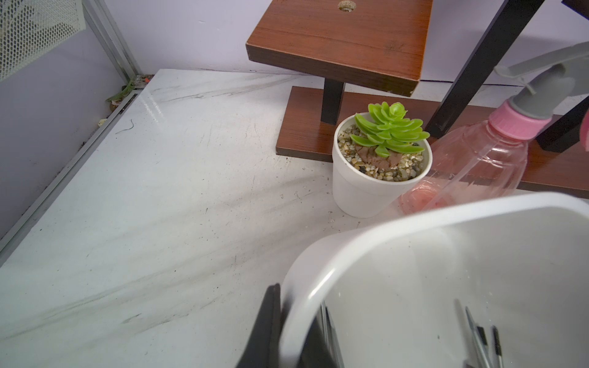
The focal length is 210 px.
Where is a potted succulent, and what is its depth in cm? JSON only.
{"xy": [381, 154], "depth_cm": 19.2}
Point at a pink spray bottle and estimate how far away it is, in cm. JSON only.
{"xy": [479, 156], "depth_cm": 17.9}
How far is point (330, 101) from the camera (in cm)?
29.5
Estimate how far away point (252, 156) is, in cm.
31.4
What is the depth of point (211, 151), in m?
0.321
